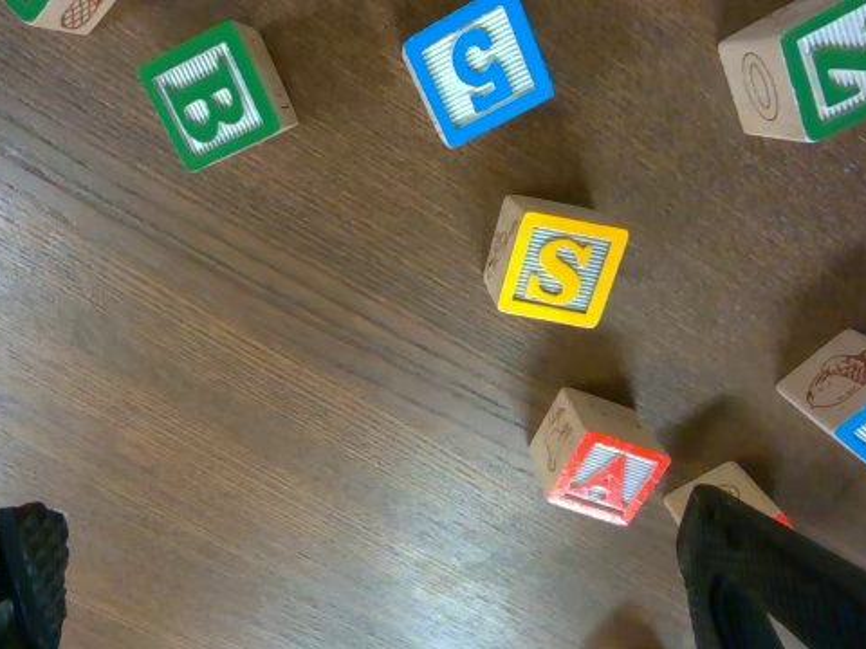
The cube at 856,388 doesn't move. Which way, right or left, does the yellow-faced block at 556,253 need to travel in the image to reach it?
Right.
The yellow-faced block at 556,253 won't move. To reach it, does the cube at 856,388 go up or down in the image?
Up.
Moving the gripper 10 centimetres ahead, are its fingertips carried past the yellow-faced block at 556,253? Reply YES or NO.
YES.
